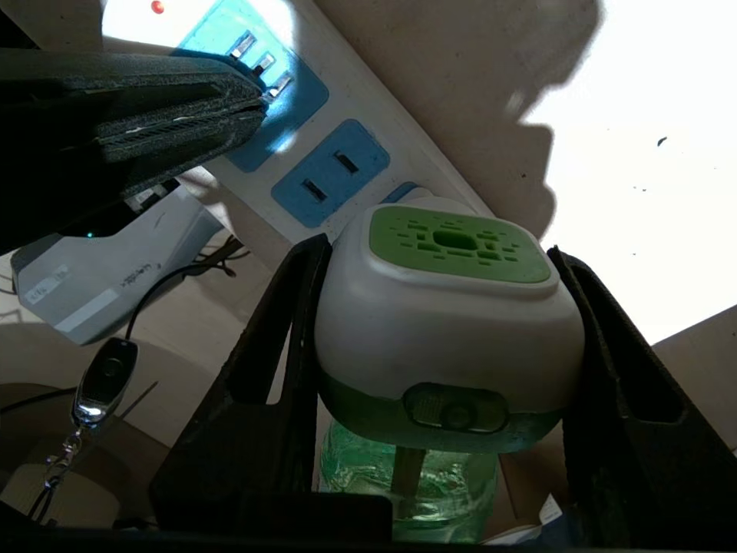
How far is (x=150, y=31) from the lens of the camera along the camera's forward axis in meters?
0.148

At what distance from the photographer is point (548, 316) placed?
3.27 inches

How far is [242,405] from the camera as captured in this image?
0.076 metres

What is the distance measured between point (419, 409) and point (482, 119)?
121mm

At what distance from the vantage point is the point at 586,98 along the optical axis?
0.168 metres

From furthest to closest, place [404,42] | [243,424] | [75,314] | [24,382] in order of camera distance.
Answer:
[24,382] > [75,314] > [404,42] > [243,424]

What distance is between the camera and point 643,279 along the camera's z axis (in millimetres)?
209

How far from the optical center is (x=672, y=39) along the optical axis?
0.158 metres

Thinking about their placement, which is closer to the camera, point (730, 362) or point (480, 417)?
point (480, 417)

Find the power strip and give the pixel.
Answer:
[365, 146]

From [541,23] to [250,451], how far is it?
153mm

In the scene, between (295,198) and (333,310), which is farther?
(295,198)

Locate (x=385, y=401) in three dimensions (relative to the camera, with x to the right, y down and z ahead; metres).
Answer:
(0.003, 0.021, 0.085)

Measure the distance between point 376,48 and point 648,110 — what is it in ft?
0.324

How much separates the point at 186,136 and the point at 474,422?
0.322 feet

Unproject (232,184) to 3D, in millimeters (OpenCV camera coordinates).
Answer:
(-46, -31, 169)

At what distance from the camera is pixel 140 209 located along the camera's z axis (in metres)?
0.789

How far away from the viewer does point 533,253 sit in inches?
3.78
